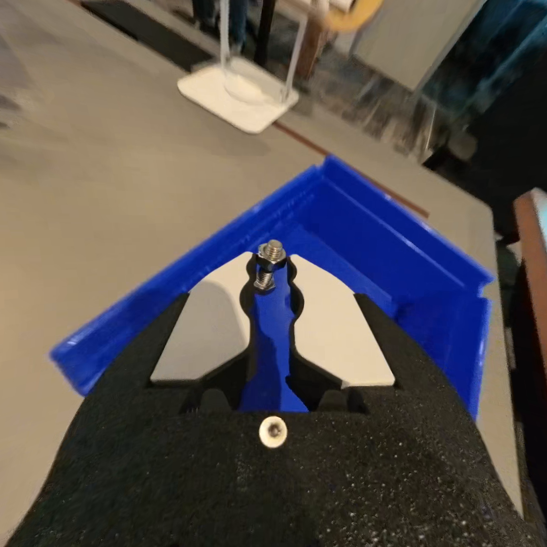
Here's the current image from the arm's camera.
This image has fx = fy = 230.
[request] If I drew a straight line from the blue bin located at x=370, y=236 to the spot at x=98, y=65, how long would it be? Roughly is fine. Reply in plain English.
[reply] About 50 centimeters.
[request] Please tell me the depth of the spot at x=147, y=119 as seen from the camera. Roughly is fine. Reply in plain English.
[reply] 34 centimeters or so.
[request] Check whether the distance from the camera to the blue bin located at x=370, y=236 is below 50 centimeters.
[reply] Yes.
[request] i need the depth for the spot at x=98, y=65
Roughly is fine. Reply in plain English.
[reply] Maybe 37 centimeters.
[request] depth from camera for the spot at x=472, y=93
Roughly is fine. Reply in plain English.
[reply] Somewhere near 284 centimeters.
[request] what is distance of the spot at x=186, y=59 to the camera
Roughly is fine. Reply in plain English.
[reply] That's 45 centimeters.
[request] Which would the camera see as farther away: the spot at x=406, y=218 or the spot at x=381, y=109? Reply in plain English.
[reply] Farther: the spot at x=381, y=109
